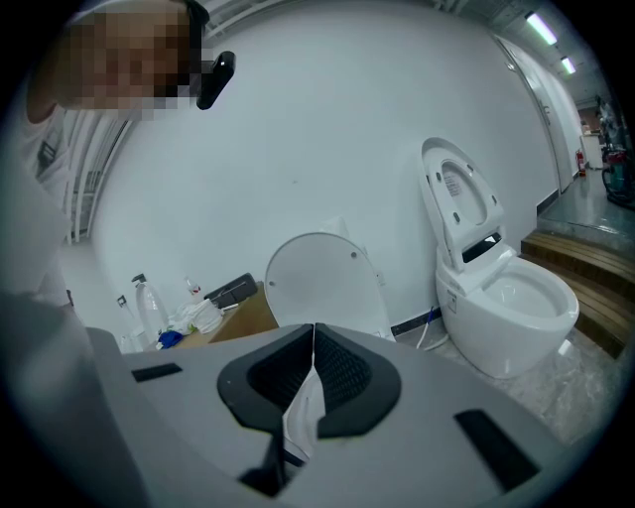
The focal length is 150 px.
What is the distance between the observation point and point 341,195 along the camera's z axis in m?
0.671

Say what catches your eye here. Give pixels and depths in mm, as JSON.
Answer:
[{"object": "lid", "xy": [323, 283], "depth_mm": 456}]

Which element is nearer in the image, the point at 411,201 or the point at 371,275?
the point at 371,275

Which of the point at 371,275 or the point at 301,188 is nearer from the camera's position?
the point at 371,275

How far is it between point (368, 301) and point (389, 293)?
40.9cm

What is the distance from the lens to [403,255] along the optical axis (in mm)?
718

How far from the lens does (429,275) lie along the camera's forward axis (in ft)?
2.406

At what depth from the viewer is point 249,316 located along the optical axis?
0.595 metres

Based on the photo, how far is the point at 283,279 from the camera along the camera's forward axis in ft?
1.548

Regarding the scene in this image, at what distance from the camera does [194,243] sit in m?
0.764

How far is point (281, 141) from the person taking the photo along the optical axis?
24.62 inches

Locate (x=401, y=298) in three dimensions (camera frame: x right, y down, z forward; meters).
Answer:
(0.477, 0.273, 0.772)

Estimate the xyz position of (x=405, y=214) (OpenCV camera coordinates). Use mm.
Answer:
(433, -177, 672)

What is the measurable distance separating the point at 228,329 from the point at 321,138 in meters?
0.902

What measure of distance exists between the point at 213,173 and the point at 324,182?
0.612 meters

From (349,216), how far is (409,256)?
382 mm

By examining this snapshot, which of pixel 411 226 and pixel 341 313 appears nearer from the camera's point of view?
pixel 341 313

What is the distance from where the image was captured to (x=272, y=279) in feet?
1.561
